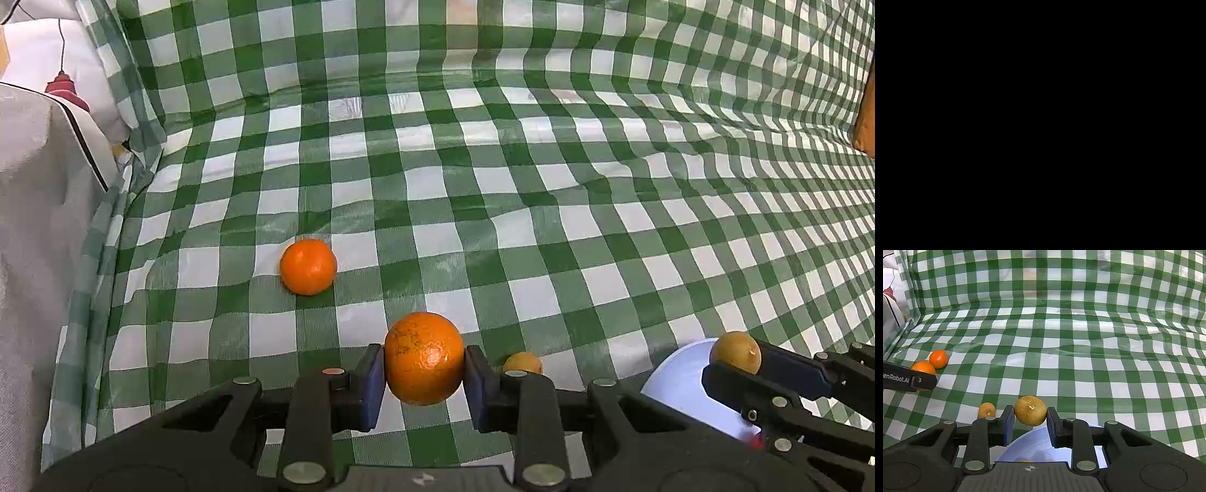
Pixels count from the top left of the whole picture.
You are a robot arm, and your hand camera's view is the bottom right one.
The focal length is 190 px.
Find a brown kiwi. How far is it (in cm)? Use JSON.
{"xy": [1031, 410], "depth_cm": 13.7}
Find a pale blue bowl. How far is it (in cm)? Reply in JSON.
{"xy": [1032, 446], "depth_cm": 23.0}
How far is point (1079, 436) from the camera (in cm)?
8.0
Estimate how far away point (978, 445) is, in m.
0.070
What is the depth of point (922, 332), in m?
0.445
